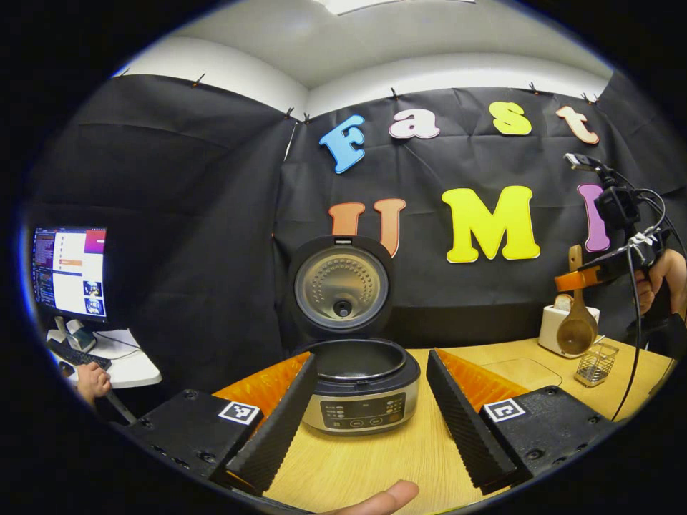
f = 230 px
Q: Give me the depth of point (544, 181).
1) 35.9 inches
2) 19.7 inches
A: 2) 19.7 inches
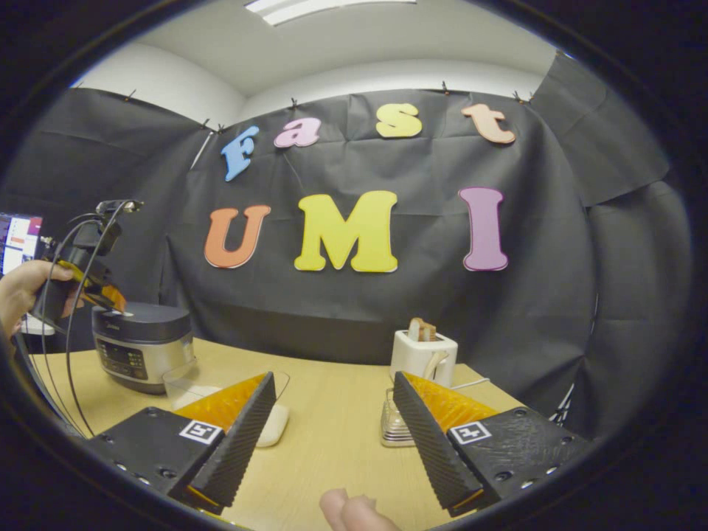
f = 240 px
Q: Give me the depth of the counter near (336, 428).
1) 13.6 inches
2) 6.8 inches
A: 1) 13.6 inches
